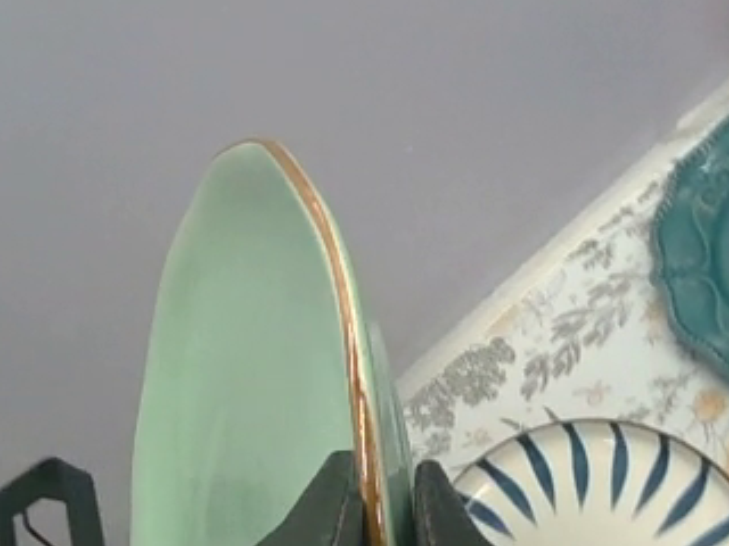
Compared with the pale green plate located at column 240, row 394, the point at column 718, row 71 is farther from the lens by 37.4 cm.
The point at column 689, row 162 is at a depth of 54.3 cm.
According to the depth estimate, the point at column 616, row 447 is 48.9 cm from the camera.
